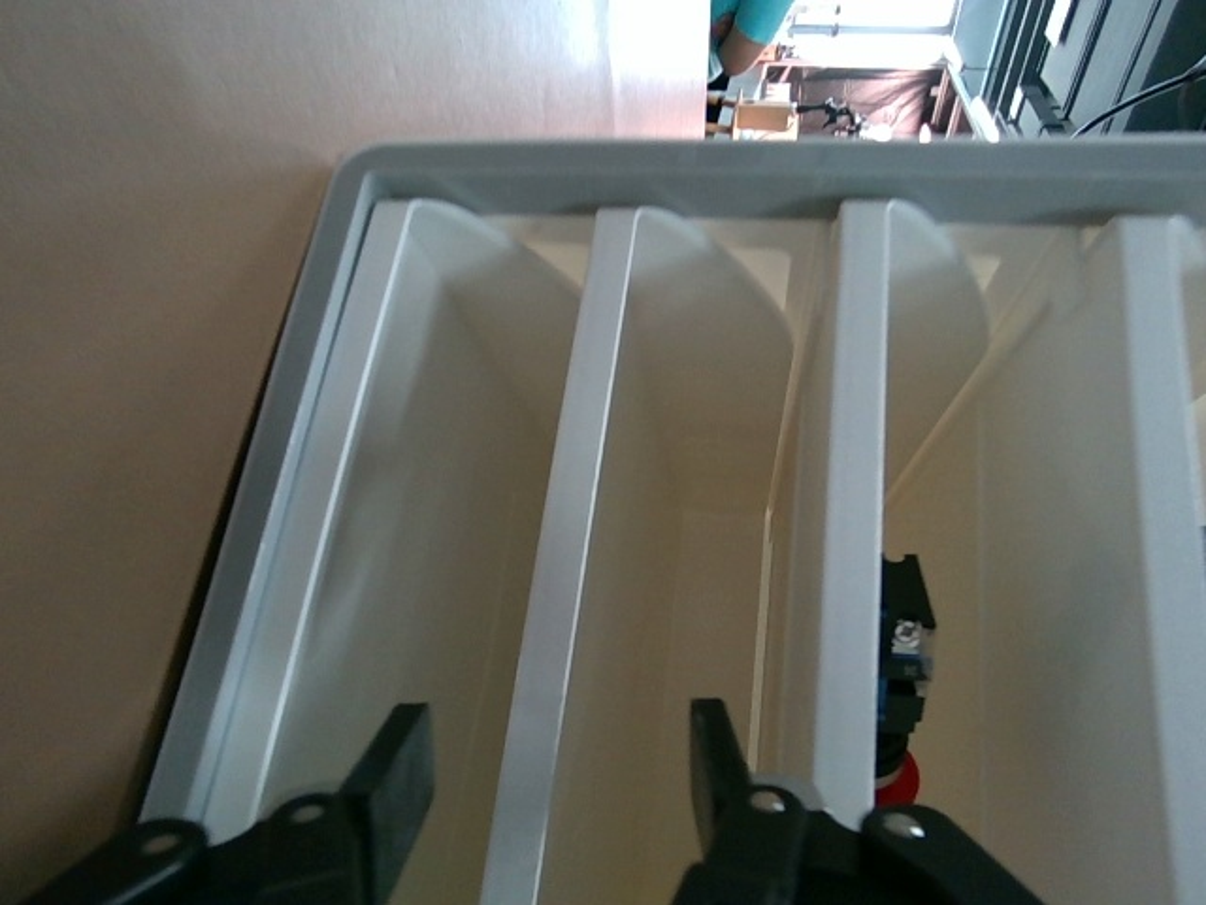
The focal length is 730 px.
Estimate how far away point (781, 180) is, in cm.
19.5
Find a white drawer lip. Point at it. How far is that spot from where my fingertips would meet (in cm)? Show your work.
Where the fingertips would meet: pixel (563, 736), depth ≈ 16.4 cm
White drawer lip: pixel (564, 566), depth ≈ 17.2 cm
Ahead = object depth - fingertip depth = 17.2 - 16.4 = 0.8 cm
Right of the fingertips ≈ 0.0 cm
Down from the fingertips ≈ -3.7 cm
Total distance = √(ahead² + right² + down²) = √(0.8² + 0.0² + (-3.7)²) = 3.8 cm
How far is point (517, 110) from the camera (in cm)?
35.7
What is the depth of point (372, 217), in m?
0.210
